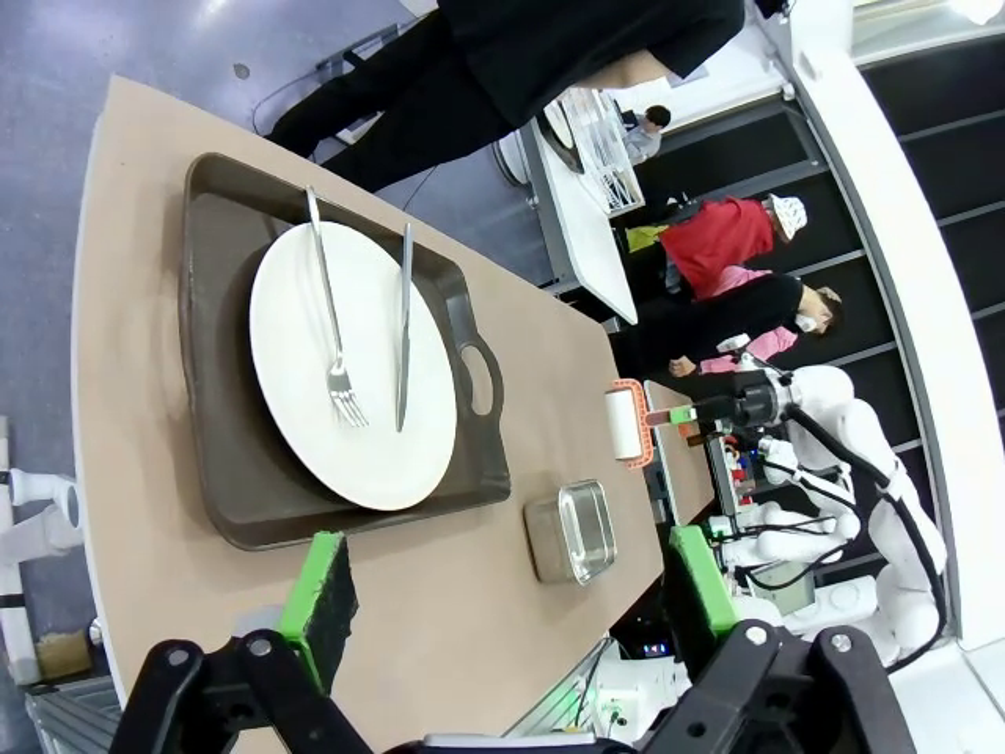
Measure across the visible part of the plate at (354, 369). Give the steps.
True span ≈ 25.1 cm
Opposite edges: (286, 232), (420, 501)
Span in the image = √((420 - 286)² + (501 - 232)²) = 301 px
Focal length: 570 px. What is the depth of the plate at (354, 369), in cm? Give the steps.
Distance = focal length × true span / span in the image = 570 × 25.1 / 301 = 47.5 cm
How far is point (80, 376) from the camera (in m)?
0.265
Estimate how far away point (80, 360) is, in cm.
26.8
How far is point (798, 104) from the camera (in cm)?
384.7
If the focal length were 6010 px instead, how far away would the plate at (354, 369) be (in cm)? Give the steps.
Distance = focal length × true span / span in the image = 6010 × 25.1 / 301 = 501.2 cm
